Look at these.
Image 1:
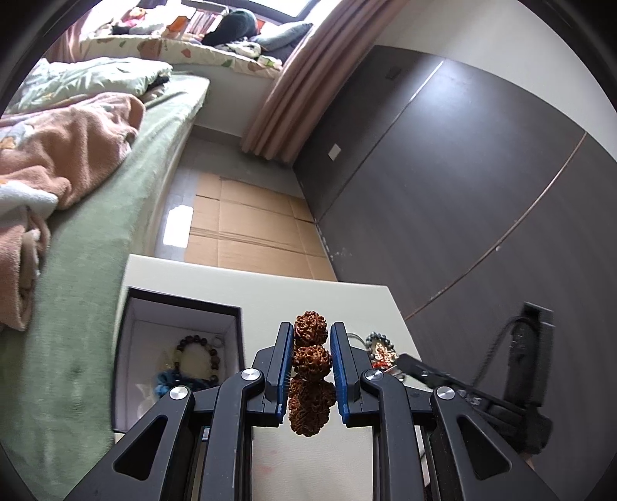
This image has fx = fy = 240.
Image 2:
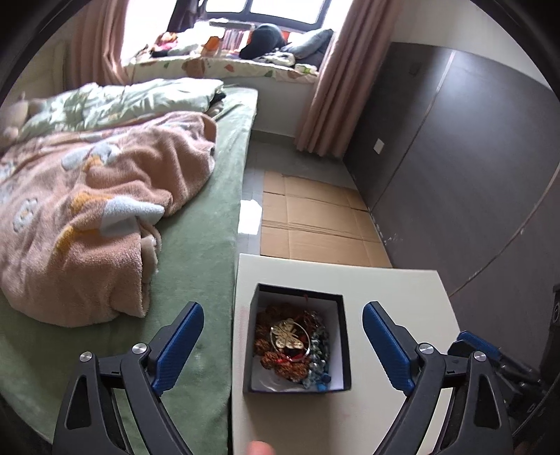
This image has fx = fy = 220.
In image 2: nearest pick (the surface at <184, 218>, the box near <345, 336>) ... the box near <345, 336>
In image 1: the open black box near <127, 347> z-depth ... 6.1 inches
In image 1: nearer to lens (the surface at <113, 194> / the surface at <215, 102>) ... the surface at <113, 194>
